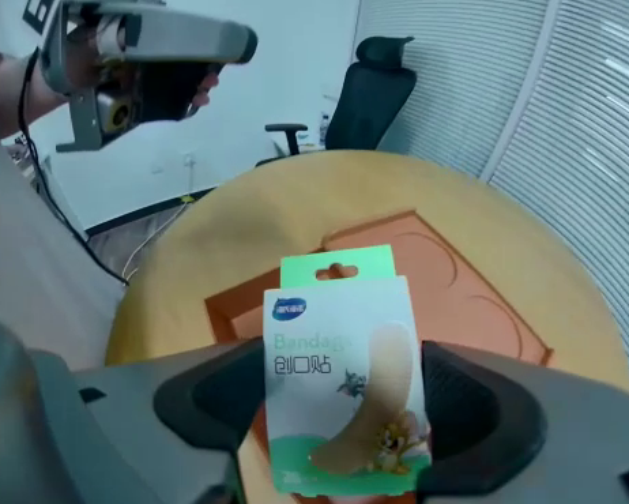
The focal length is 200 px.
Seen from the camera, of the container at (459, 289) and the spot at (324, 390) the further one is the container at (459, 289).
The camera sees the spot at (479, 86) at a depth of 491 mm.
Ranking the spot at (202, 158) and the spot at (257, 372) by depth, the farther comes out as the spot at (202, 158).
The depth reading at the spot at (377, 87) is 765 mm.
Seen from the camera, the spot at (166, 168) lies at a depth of 1386 mm.
